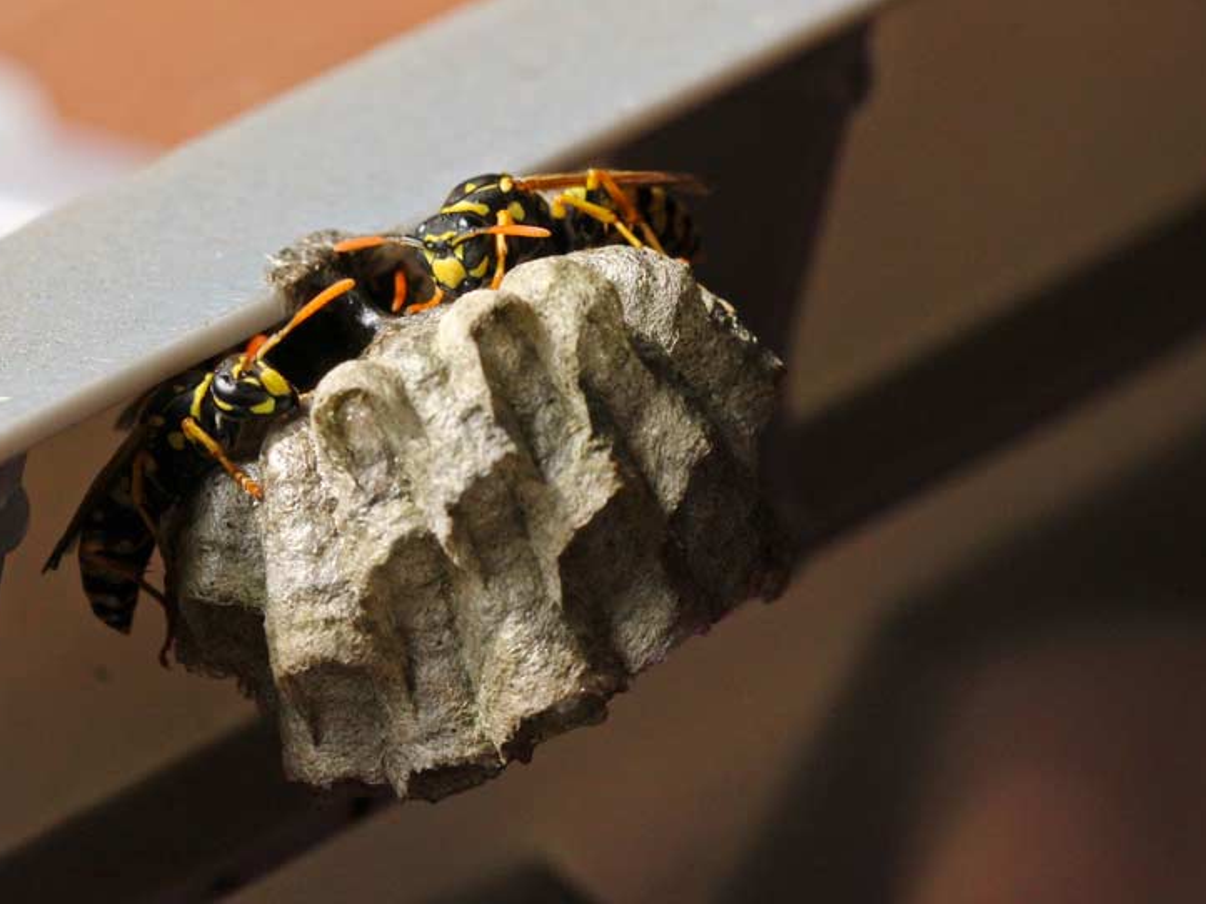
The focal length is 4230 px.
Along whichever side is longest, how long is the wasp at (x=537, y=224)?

Around 0.7 inches

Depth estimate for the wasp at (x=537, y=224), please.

Around 7.6 inches

